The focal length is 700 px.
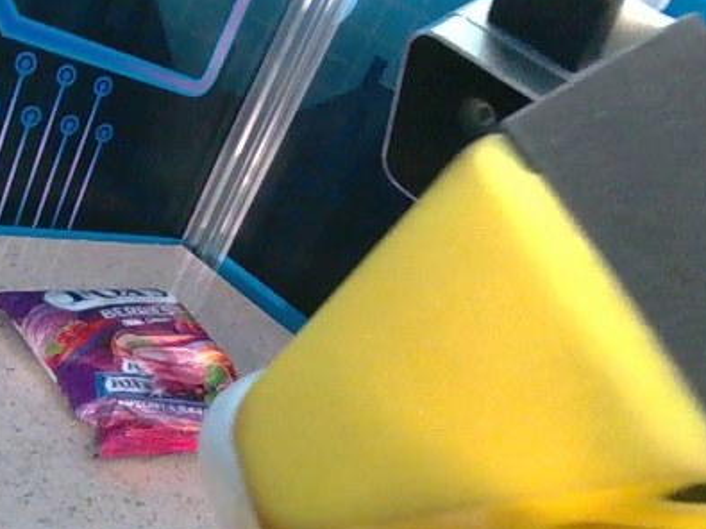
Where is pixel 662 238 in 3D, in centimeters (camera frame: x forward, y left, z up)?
(5.7, -2.5, 0.2)

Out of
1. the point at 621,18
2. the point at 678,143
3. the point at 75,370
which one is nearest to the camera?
the point at 678,143

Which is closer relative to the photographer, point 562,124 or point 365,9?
point 562,124

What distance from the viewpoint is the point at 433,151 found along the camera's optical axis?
159 millimetres

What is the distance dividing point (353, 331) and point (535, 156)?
2.2 centimetres

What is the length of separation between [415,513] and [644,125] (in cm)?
4.1

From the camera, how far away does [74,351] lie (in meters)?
0.389

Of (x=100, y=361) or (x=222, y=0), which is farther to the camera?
(x=222, y=0)

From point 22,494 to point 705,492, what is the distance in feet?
1.083

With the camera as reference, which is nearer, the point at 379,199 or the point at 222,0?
the point at 222,0

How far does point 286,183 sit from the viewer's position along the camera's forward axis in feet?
2.462

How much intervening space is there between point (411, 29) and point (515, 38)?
0.570 meters

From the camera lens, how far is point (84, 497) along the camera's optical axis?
32.7 centimetres

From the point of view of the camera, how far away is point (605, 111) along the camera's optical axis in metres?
0.067

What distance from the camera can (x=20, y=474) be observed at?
1.050 ft

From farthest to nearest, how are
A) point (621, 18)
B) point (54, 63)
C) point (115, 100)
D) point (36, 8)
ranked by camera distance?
point (115, 100) > point (54, 63) > point (36, 8) > point (621, 18)

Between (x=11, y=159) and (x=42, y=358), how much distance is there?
9.11 inches

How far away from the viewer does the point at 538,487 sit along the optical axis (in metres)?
0.050

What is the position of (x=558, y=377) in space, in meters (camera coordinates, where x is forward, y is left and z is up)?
(0.052, -0.015, -0.008)

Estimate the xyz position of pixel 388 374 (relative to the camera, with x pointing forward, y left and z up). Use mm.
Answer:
(60, -3, -10)

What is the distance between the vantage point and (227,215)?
0.763 metres

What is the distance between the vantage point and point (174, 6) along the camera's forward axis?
605 mm

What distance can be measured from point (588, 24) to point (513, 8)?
0.051 feet
